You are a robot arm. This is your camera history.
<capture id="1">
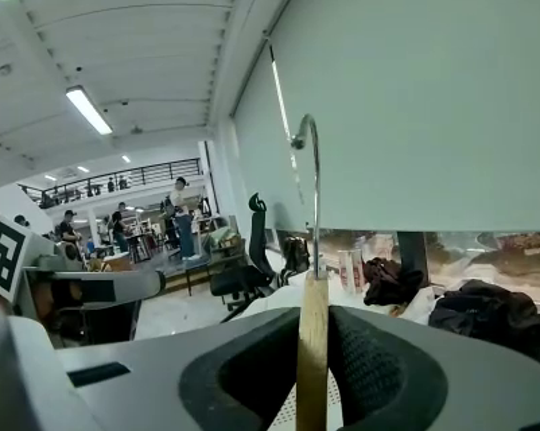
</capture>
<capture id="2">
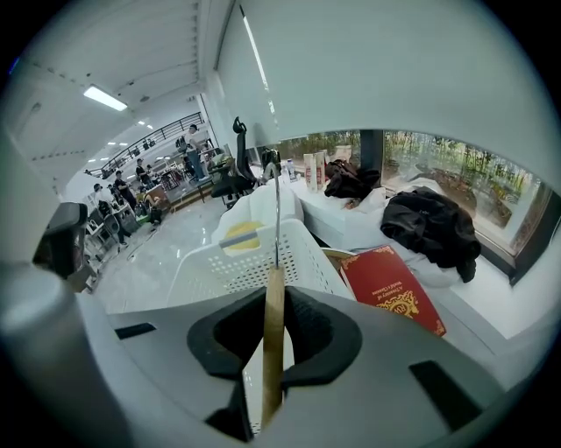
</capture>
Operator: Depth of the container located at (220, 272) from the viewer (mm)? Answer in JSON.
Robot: {"answer_mm": 279}
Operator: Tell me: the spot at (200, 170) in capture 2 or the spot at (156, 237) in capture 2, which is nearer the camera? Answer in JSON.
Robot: {"answer": "spot at (156, 237) in capture 2"}
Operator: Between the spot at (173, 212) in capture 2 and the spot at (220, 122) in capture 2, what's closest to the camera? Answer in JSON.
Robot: {"answer": "spot at (220, 122) in capture 2"}
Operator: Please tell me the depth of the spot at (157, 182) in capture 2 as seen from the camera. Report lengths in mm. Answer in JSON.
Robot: {"answer_mm": 3857}
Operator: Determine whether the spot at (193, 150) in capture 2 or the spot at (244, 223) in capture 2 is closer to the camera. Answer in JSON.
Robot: {"answer": "spot at (244, 223) in capture 2"}
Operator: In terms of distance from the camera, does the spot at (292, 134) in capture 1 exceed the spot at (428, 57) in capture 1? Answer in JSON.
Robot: {"answer": true}
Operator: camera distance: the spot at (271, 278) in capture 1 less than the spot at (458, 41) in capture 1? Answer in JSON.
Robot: {"answer": false}
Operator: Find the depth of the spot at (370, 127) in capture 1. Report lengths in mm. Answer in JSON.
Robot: {"answer_mm": 800}
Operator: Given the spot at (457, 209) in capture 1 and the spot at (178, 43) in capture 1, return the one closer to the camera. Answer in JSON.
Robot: {"answer": "spot at (457, 209) in capture 1"}
